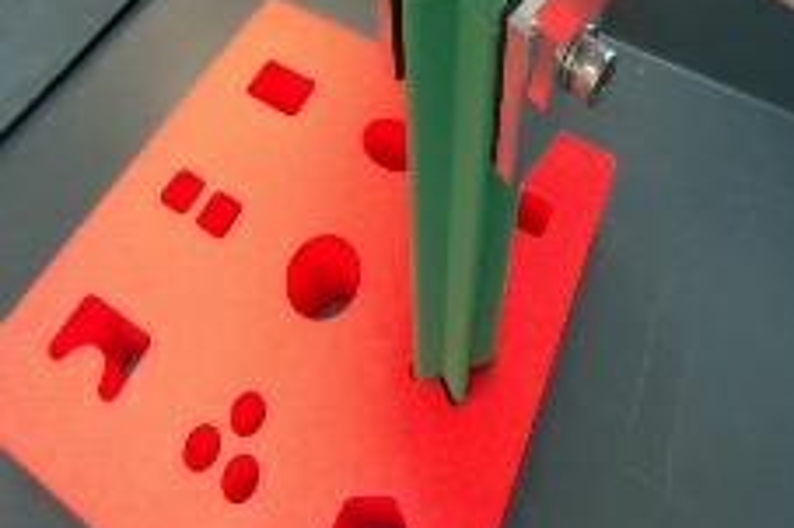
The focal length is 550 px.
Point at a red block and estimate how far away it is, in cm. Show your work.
Position in the image: (211, 372)
Edge pixels: (76, 237), (519, 453)
Apparent size = √((519 − 76)² + (453 − 237)²) = 493 px
True size ≈ 22.4 cm
Distance = focal length × true size / apparent size = 550 × 22.4 / 493 = 25.0 cm
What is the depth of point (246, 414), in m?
0.23
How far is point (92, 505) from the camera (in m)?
0.21
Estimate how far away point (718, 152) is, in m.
0.35
